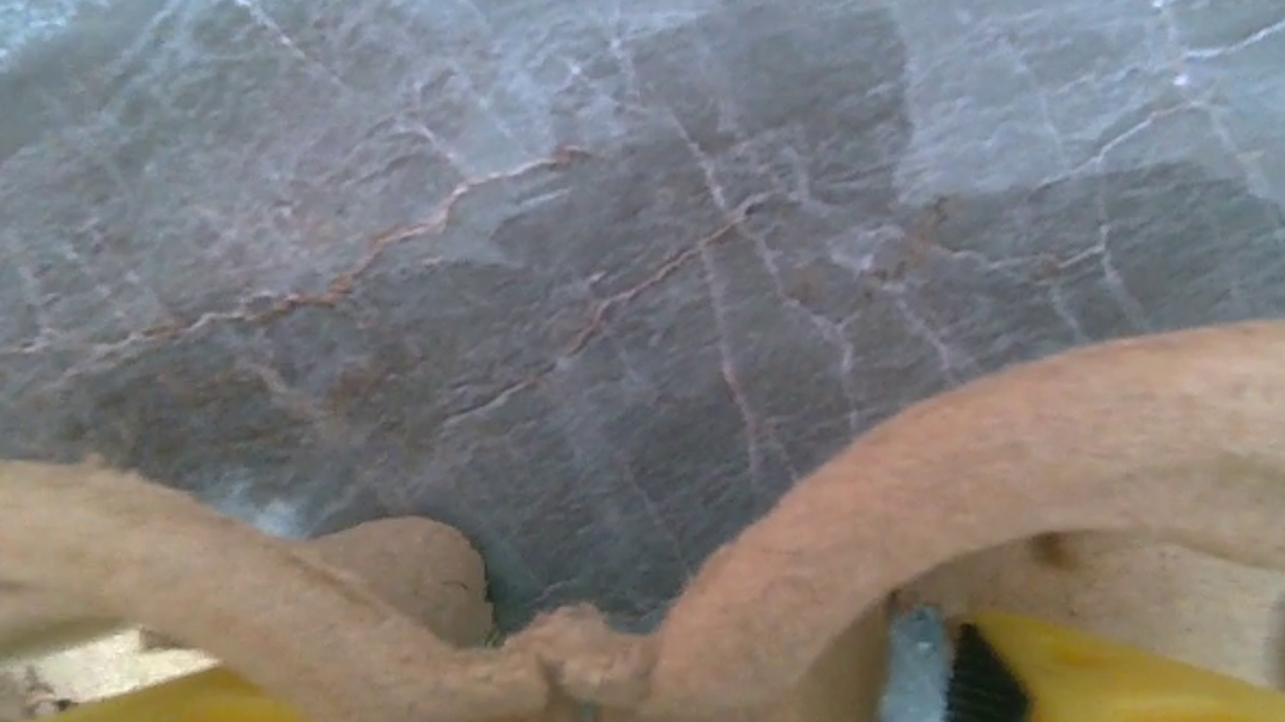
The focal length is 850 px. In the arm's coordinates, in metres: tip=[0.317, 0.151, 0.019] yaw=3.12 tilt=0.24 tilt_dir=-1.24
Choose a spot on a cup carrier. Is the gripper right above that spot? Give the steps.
Cup carrier: pixel (1044, 446)
Where the gripper would land: (708, 649)
Gap right in the picture ≈ 0.026 m
Gap up in the picture ≈ 0.033 m
Picture right, in the arm's axes = (cos(yaw), sin(yaw)) = (cos(3.12), sin(3.12)) = (-1.000, 0.022)
Picture up, in the arm's axes = (-sin(yaw), cos(yaw)) = (-0.022, -1.000)
Move = gap right × picture right + gap up × picture up = 0.026 × (-1.000, 0.022) + 0.033 × (-0.022, -1.000) = (-0.027, -0.032) m
New position = tip + move = (0.317, 0.151) + (-0.027, -0.032) = (0.290, 0.119) m
Distance to move = √((-0.027)² + (-0.032)²) = 0.042 m
Lined up (within 0.02 m)? 0.042 ≥ 0.02, so no
